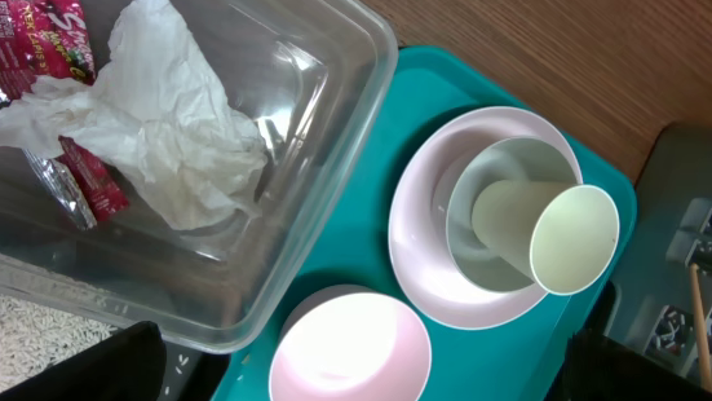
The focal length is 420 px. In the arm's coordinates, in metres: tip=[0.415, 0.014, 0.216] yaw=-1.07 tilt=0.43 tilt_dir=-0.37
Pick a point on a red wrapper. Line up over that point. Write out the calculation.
Red wrapper: at (17, 27)
Going straight down, the gripper lands at: (263, 190)
Offset right in the image: about -0.124 m
Offset up in the image: about 0.096 m
Image right, in the arm's axes = (cos(yaw), sin(yaw)) = (cos(-1.07), sin(-1.07)) = (0.480, -0.877)
Image up, in the arm's axes = (-sin(yaw), cos(yaw)) = (0.877, 0.480)
Move = offset right * image right + offset up * image up = -0.124 * (0.480, -0.877) + 0.096 * (0.877, 0.480) = (0.025, 0.155) m
New position = tip + move = (0.415, 0.014) + (0.025, 0.155) = (0.440, 0.169) m
Distance to move = sqrt(0.025^2 + 0.155^2) = 0.157 m
Lined up already (within 0.02 m)? 0.157 >= 0.02, so no
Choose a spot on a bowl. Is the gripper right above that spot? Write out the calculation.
Bowl: at (471, 242)
Going straight down, the gripper lands at: (263, 190)
Offset right in the image: about 0.167 m
Offset up in the image: about -0.051 m
Image right, in the arm's axes = (cos(yaw), sin(yaw)) = (cos(-1.07), sin(-1.07)) = (0.480, -0.877)
Image up, in the arm's axes = (-sin(yaw), cos(yaw)) = (0.877, 0.480)
Move = offset right * image right + offset up * image up = 0.167 * (0.480, -0.877) + (-0.051) * (0.877, 0.480) = (0.035, -0.171) m
New position = tip + move = (0.415, 0.014) + (0.035, -0.171) = (0.450, -0.157) m
Distance to move = sqrt(0.035^2 + (-0.171)^2) = 0.175 m
Lined up (within 0.02 m)? 0.175 >= 0.02, so no
